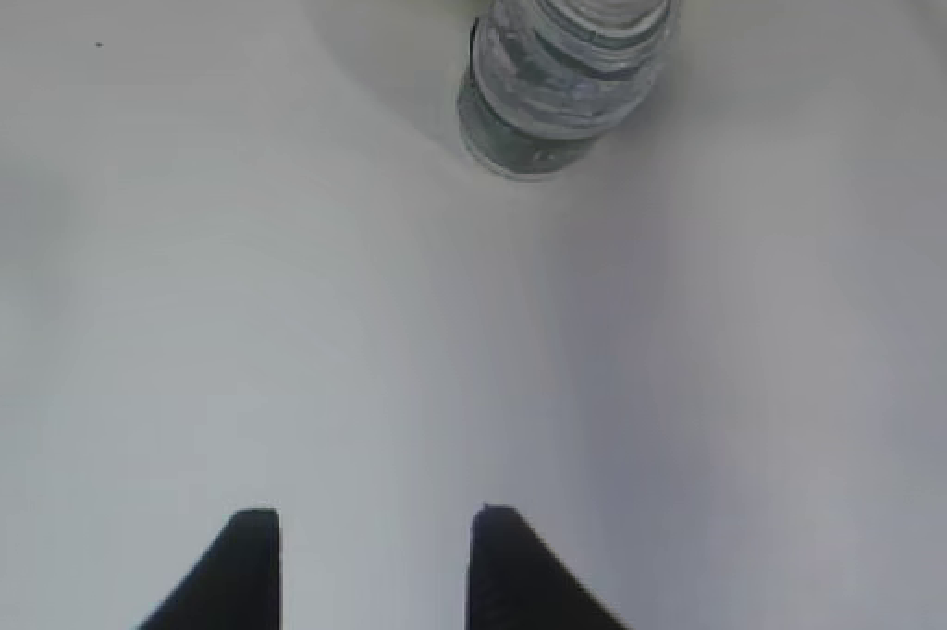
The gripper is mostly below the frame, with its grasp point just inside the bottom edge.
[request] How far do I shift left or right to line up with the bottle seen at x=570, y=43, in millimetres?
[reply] right: 56
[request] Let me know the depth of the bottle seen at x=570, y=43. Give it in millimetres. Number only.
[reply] 255
